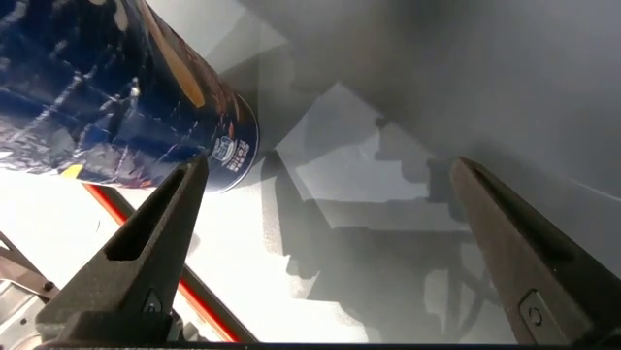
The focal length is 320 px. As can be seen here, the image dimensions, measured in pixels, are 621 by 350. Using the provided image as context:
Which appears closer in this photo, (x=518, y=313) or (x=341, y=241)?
(x=518, y=313)

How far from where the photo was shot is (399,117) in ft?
0.639

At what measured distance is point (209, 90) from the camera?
0.132 metres

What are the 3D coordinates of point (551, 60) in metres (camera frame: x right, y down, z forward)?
(0.145, -0.068, 0.188)

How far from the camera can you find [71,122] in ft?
0.248

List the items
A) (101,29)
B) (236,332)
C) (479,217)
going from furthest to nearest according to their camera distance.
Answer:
(236,332) > (479,217) > (101,29)

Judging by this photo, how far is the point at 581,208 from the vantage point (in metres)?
0.175

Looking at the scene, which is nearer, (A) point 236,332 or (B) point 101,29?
(B) point 101,29

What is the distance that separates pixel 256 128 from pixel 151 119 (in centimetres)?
10.1

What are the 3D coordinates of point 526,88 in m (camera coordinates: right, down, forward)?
(0.129, -0.051, 0.187)

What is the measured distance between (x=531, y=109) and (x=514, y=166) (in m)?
0.036

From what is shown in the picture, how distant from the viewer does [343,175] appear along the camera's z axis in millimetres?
192

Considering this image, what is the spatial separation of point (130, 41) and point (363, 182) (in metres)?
0.139

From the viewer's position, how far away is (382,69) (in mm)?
201

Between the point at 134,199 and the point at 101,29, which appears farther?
the point at 134,199

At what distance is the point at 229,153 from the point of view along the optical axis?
16.1cm

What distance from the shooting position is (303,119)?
0.201m

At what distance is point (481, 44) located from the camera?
195 mm

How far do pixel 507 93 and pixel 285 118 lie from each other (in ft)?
0.445

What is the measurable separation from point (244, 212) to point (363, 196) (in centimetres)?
7.4

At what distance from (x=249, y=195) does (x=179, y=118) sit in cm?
9.2

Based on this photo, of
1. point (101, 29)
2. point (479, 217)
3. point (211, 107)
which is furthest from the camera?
point (211, 107)

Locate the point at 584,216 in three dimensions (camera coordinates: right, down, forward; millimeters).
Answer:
(152, 23, 174)
